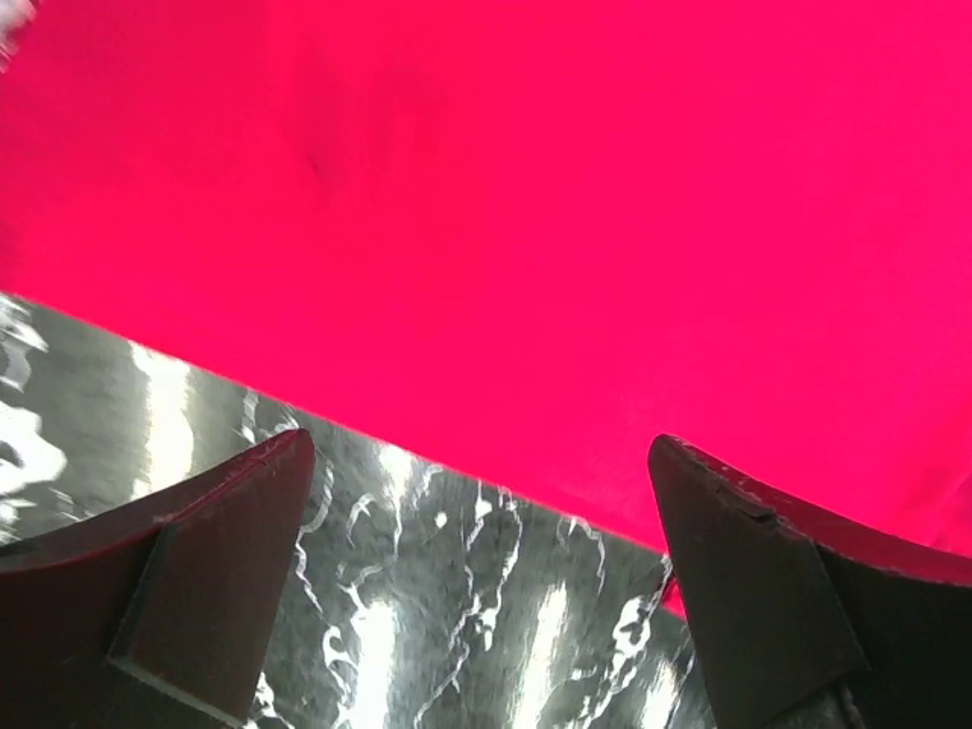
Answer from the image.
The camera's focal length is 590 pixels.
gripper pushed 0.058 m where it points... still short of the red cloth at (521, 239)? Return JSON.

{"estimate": true}

